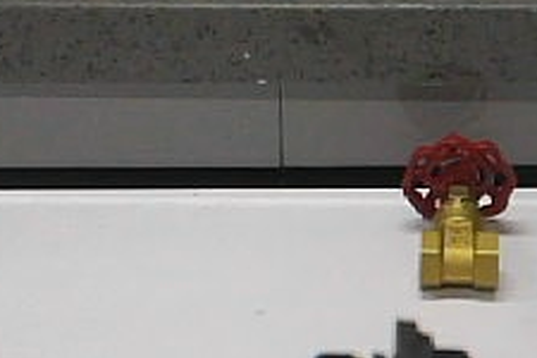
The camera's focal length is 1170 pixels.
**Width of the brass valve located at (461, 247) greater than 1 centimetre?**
Yes.

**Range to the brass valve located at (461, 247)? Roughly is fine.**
~50 centimetres.

